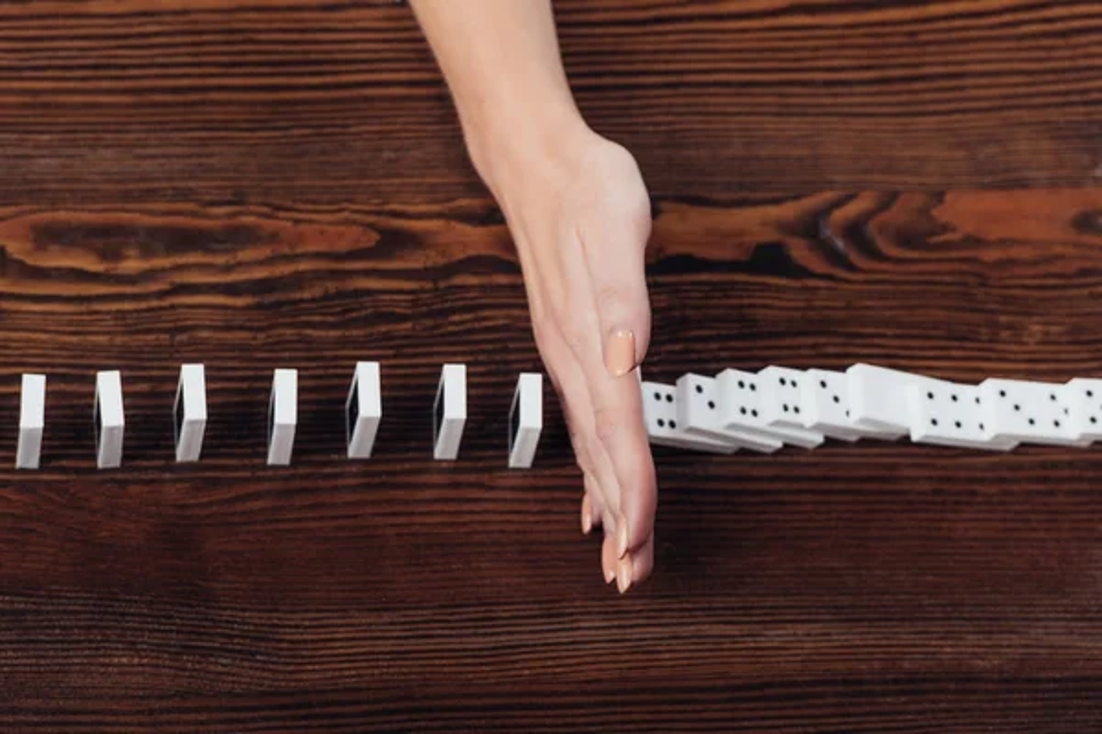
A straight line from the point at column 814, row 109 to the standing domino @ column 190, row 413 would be 26.5cm long.
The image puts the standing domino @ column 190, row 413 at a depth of 95.5cm.
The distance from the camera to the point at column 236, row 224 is 101.2cm.
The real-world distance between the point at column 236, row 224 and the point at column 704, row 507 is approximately 18.7cm.
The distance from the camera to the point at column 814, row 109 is 107.1cm.
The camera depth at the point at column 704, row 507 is 99.8cm.
